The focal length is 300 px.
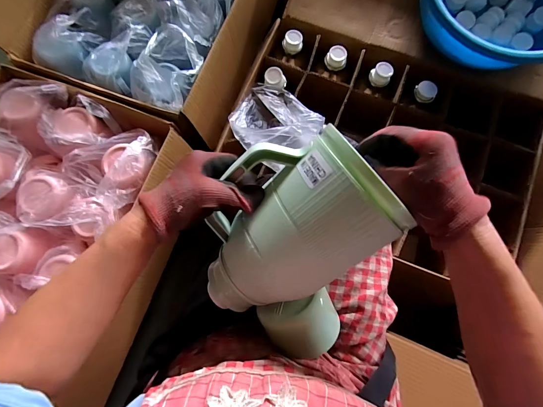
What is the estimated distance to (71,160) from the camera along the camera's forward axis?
0.590 meters

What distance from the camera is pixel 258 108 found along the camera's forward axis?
2.274ft

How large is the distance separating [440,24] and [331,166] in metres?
0.593

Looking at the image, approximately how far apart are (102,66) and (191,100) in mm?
207

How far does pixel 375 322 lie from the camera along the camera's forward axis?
392mm

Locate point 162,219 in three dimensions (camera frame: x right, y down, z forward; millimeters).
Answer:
(-100, 14, 269)

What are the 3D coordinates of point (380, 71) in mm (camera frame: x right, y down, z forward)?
(252, -306, 696)

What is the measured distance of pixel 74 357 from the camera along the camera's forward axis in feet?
0.852

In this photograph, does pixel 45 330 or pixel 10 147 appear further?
pixel 10 147

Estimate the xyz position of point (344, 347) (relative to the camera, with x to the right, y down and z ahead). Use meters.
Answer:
(0.094, 0.186, 0.384)

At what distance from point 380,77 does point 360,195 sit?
1.862ft

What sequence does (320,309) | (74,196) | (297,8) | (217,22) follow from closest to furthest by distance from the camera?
(320,309) → (74,196) → (217,22) → (297,8)

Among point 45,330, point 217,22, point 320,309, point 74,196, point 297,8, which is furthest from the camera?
point 297,8

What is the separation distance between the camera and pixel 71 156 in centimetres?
58.9

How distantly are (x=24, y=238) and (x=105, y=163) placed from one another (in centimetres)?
21.3

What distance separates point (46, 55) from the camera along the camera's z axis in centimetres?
62.8

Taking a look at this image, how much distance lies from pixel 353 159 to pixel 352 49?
1.957 ft

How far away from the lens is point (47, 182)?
575 mm

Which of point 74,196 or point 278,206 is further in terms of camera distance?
point 74,196

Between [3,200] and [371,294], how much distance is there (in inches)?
28.80

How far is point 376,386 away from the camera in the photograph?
36.5 cm

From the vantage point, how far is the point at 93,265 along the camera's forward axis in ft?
0.842

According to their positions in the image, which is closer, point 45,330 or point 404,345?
point 45,330
